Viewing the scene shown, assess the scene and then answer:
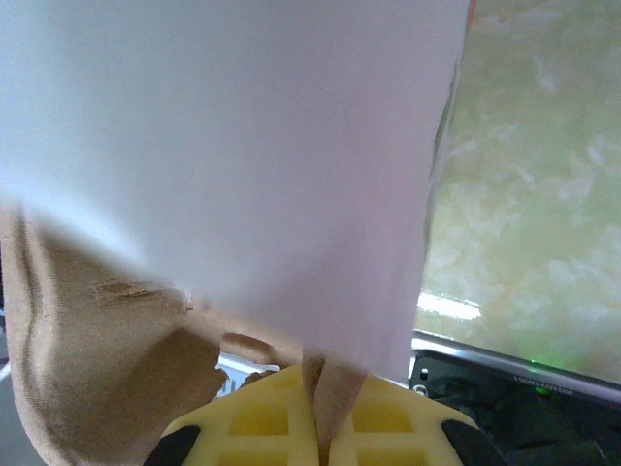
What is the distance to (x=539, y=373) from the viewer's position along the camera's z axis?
12.03 inches

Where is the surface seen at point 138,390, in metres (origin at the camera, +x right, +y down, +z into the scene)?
(-0.055, 0.050, 0.118)

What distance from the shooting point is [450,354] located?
32.4 cm

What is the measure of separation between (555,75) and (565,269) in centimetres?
14.4

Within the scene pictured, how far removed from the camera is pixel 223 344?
128mm

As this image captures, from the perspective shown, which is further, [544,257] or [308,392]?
[544,257]

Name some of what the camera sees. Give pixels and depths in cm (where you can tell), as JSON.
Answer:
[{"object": "brown pulp carrier", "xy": [86, 379], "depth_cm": 11.0}, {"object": "white bag", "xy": [242, 146]}]

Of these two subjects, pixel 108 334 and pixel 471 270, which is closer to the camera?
pixel 108 334

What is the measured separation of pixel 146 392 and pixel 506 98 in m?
0.30

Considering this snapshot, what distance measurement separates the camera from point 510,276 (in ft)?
0.99

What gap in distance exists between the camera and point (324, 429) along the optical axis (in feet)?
0.20

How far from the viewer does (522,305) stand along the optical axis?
0.990 feet

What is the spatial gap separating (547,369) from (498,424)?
0.198ft

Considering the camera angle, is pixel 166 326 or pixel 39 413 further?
pixel 166 326

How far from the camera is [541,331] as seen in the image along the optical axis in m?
0.30

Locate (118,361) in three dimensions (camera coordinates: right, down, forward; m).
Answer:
(-0.061, 0.040, 0.117)

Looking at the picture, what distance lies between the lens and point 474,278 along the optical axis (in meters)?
0.31

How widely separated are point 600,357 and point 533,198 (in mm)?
135
